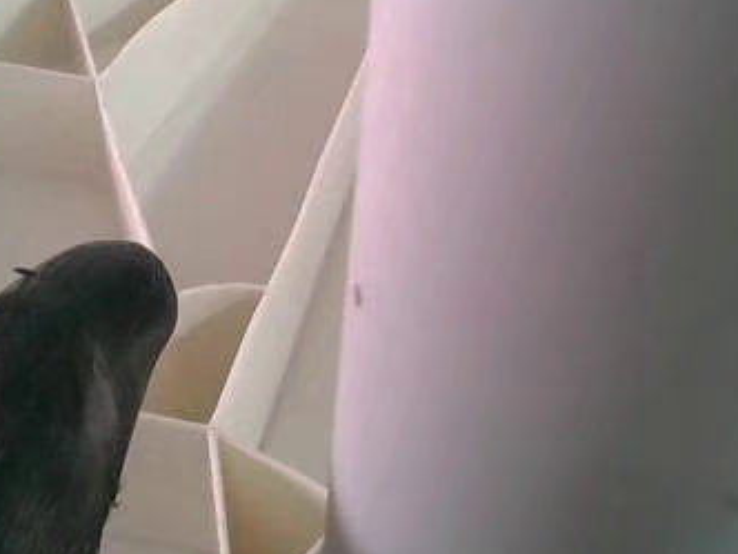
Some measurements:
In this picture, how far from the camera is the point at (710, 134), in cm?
4.6 centimeters, roughly.

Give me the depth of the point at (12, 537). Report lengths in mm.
It's about 62 millimeters away.

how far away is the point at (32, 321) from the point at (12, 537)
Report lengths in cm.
Around 1.9 centimeters.

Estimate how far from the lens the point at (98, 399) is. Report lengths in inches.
It's roughly 3.0 inches from the lens.

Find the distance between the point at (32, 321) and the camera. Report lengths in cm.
Maybe 7.4 centimeters.

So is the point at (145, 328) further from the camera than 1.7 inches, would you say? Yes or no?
Yes

